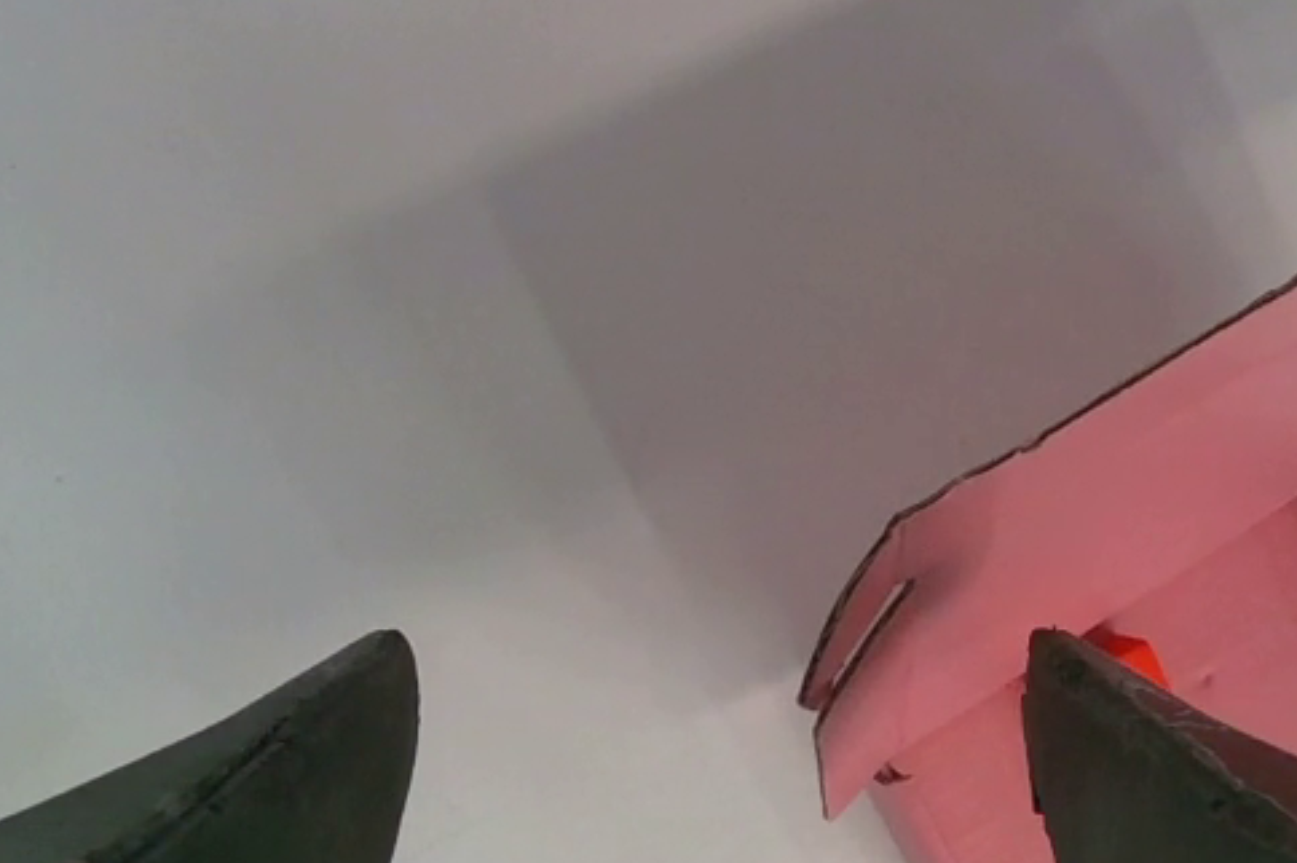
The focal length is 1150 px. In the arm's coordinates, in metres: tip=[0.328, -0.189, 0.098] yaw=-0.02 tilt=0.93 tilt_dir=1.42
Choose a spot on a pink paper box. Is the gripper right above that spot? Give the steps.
Pink paper box: at (1247, 566)
Going straight down, the gripper lands at: (647, 621)
Error right in the picture ≈ 0.135 m
Error up in the picture ≈ 0.010 m
Picture right, in the arm's axes = (cos(yaw), sin(yaw)) = (cos(-0.02), sin(-0.02)) = (1.000, -0.020)
Picture up, in the arm's axes = (-sin(yaw), cos(yaw)) = (0.020, 1.000)
Move = error right × picture right + error up × picture up = 0.135 × (1.000, -0.020) + 0.010 × (0.020, 1.000) = (0.135, 0.007) m
Target = tip + move = (0.328, -0.189) + (0.135, 0.007) = (0.463, -0.182) m
Length of the move = √(0.135² + 0.007²) = 0.135 m
Lined up (within 0.02 m)? 0.135 ≥ 0.02, so no
